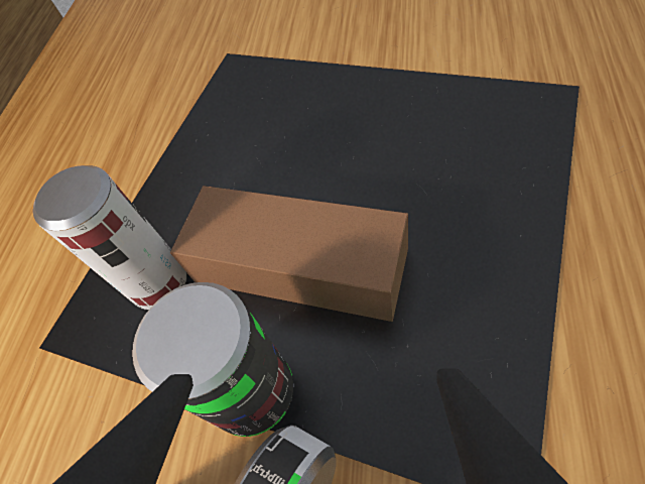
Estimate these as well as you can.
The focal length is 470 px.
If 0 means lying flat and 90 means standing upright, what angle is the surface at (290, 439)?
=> 54 degrees
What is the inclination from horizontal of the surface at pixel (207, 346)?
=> 0 degrees
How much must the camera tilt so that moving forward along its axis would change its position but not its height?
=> 57 degrees
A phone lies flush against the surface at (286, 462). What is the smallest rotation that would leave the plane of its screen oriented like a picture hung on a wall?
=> 58 degrees
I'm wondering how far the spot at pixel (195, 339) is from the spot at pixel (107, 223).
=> 4in
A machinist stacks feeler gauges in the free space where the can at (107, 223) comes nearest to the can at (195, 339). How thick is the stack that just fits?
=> 3in
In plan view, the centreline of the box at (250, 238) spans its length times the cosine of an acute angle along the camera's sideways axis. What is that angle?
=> 16 degrees
